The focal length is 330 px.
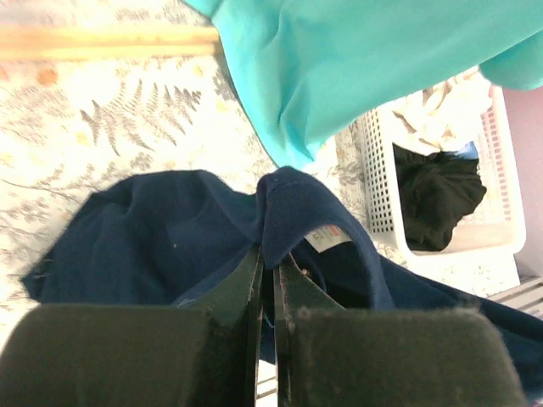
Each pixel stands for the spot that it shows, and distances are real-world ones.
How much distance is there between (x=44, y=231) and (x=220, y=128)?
9.83 inches

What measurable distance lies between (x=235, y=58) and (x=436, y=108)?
0.310 meters

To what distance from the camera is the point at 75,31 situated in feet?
1.217

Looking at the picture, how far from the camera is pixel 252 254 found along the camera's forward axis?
12.7 cm

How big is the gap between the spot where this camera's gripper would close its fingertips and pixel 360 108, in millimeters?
244

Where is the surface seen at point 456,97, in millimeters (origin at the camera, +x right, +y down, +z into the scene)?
(265, -161, 473)

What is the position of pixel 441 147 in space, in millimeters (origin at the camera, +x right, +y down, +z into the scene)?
(248, -89, 484)

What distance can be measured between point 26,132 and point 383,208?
46.3 cm

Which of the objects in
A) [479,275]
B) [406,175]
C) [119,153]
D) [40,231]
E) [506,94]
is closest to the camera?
[40,231]

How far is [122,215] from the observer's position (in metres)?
0.346

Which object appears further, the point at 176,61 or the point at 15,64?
the point at 176,61

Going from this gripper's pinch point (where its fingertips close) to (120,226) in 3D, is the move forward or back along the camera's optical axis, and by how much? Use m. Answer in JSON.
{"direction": "forward", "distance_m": 0.188}

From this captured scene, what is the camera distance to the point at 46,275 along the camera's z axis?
0.345 meters

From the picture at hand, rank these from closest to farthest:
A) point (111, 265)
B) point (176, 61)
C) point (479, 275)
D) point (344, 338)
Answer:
point (344, 338) < point (111, 265) < point (176, 61) < point (479, 275)

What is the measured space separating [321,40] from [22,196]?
39.6 centimetres

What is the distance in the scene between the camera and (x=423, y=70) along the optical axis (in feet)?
0.851

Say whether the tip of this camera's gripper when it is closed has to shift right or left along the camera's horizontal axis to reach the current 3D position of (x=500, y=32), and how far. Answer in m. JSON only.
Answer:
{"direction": "right", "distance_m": 0.148}

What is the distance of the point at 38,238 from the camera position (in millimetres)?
366

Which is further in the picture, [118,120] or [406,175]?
[406,175]

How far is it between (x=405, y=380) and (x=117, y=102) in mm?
467

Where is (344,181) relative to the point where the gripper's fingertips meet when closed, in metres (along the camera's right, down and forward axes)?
(0.117, -0.061, 0.382)

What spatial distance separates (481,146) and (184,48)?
0.508 m

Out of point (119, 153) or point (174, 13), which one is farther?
point (174, 13)

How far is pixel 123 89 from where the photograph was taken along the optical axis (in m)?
0.423

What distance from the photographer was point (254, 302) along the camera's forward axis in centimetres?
8.4

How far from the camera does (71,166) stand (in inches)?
15.28

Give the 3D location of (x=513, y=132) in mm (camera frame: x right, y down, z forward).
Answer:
(517, -162, 701)
